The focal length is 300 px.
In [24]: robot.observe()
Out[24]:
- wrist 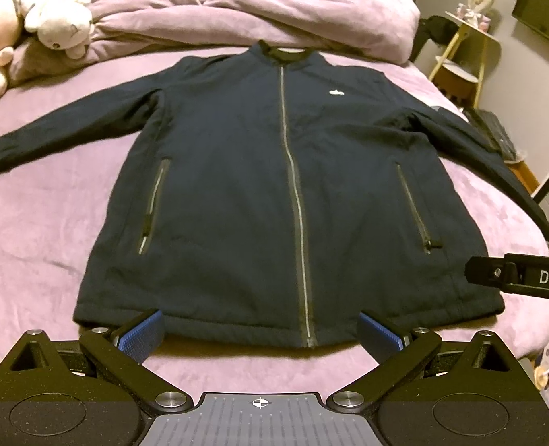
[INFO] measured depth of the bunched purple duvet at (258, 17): 71.1 centimeters
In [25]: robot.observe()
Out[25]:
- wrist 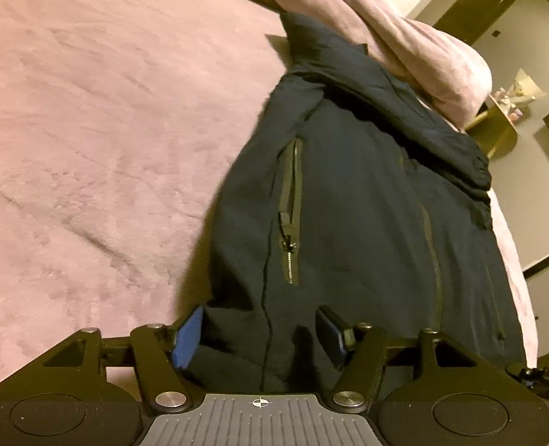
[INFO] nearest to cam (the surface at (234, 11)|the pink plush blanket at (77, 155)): the pink plush blanket at (77, 155)
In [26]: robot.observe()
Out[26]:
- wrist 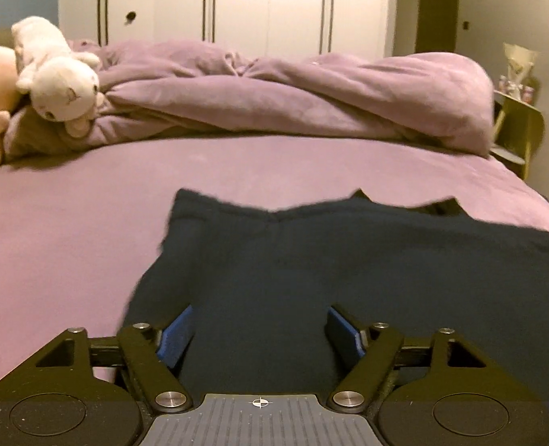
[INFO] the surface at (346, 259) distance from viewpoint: 20.2 centimeters
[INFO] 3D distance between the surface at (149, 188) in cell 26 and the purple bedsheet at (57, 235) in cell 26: 15.5 centimeters
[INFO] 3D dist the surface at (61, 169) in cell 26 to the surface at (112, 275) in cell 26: 39.6 centimeters
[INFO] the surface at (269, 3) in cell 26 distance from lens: 163.3 centimeters
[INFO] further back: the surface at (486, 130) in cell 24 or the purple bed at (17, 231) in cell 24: the surface at (486, 130) in cell 24
